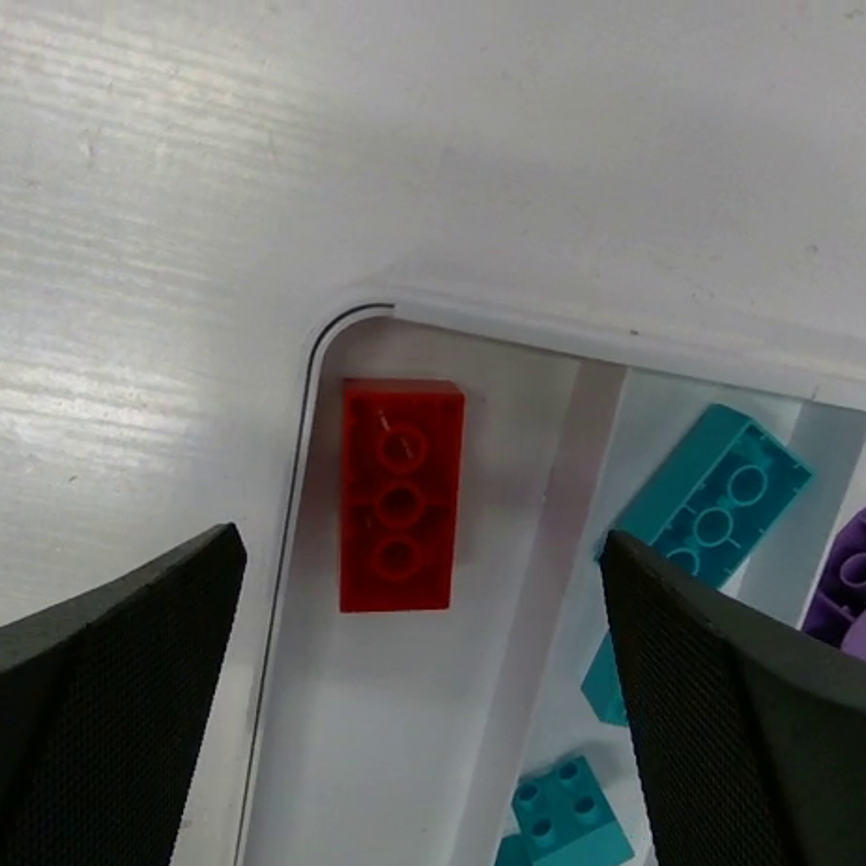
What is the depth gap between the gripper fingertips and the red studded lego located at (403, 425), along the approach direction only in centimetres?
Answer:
~4.4 cm
